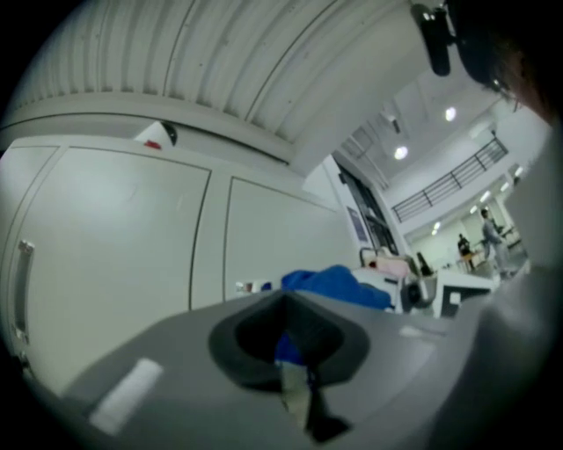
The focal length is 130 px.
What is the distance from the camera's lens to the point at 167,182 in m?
0.13

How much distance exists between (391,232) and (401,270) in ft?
14.37

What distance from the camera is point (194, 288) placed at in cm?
10.5

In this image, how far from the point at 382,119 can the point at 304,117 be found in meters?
3.91

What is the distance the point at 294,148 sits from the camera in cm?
117.0

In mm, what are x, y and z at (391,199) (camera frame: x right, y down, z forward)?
(4656, -1113, 4727)

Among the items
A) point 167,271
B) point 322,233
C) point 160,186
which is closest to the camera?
point 167,271

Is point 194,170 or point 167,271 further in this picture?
point 194,170

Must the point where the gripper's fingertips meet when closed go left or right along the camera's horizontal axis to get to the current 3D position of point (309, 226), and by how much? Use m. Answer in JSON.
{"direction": "right", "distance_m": 0.040}

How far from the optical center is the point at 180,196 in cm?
13.2

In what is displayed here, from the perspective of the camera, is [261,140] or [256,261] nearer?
[256,261]

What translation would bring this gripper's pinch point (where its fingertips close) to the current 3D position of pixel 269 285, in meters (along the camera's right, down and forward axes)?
(-0.023, 0.018, 0.037)

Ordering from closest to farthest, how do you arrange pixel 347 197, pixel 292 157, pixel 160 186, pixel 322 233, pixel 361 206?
pixel 160 186 → pixel 322 233 → pixel 292 157 → pixel 347 197 → pixel 361 206

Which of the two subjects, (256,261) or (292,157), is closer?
(256,261)

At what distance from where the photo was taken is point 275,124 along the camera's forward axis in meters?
1.02

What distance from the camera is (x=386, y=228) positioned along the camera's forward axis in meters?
3.66

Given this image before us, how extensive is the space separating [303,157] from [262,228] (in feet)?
3.69

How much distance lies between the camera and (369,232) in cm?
248.1

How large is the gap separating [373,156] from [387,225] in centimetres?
254.8

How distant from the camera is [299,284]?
145 mm

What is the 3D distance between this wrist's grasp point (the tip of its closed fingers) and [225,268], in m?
0.07

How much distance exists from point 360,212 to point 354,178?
2.23 m

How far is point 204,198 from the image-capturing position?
14.9 cm

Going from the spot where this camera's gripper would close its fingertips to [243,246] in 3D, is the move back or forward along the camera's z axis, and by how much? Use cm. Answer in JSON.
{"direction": "forward", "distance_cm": 4.3}

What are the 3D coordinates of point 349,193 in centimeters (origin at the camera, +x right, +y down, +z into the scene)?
(103.1, -48.0, 188.8)

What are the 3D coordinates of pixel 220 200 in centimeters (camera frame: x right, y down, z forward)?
(-8.0, -3.1, 16.0)

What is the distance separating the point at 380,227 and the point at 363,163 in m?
2.34
